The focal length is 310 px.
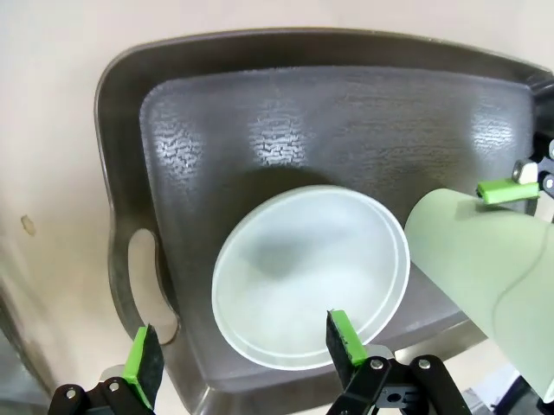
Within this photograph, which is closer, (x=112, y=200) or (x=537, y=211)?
(x=112, y=200)

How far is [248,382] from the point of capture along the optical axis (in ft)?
0.812

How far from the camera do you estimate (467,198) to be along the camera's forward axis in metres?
0.184

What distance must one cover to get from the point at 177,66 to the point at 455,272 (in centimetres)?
19.9

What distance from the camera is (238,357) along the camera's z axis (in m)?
0.234

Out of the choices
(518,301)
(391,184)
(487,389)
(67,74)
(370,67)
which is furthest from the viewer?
(487,389)

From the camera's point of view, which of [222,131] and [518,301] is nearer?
[518,301]

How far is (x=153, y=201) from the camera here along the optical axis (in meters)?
0.185

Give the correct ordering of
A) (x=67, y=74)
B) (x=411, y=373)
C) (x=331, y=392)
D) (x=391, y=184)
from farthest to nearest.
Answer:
(x=331, y=392) → (x=391, y=184) → (x=67, y=74) → (x=411, y=373)

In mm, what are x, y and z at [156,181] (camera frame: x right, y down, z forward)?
(-69, -20, 182)

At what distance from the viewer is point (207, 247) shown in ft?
0.659

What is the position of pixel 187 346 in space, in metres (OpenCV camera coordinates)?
(-0.063, 0.100, 0.219)

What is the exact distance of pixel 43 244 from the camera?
182 mm

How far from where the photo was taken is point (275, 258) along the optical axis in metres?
0.199

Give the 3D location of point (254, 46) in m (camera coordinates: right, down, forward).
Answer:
(-0.008, -0.090, 0.151)

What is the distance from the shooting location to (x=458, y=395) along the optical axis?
69 millimetres

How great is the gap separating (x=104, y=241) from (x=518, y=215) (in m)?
0.258

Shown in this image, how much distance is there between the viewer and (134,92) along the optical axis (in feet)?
0.512

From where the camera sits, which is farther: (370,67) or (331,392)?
(331,392)

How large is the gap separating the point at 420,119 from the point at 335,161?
73 millimetres

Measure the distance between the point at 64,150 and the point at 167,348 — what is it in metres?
0.151

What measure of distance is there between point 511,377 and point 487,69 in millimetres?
1994

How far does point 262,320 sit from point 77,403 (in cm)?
12.6
